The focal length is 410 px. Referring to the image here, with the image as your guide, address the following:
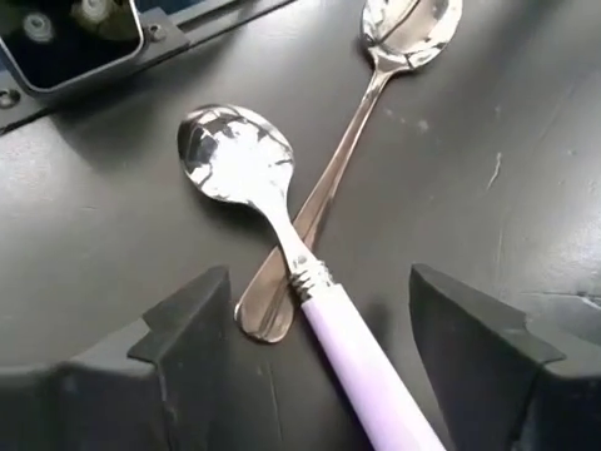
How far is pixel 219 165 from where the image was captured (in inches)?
5.20

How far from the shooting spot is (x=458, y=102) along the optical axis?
17.1 centimetres

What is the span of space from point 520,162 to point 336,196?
7.5cm

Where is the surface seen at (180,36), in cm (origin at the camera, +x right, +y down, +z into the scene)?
(-4.9, -7.8, 16.3)

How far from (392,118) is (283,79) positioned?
0.153 feet

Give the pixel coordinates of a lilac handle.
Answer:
(359, 363)

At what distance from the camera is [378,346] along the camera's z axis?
11.4 cm

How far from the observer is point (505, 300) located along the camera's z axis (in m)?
0.14

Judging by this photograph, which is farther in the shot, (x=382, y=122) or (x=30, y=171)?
(x=382, y=122)

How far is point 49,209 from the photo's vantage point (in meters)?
0.13

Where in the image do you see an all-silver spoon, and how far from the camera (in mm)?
(352, 134), 157 mm

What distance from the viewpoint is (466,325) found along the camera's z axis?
3.13 inches

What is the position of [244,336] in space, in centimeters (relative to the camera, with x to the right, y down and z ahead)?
(-1.7, 3.3, 12.0)

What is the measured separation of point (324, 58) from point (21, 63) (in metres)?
0.11

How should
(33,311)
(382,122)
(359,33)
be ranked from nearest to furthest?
1. (33,311)
2. (382,122)
3. (359,33)

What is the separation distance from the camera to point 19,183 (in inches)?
5.18

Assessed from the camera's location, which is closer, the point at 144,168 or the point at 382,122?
the point at 144,168

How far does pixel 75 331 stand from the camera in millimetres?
114

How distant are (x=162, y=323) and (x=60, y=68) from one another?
0.358 ft
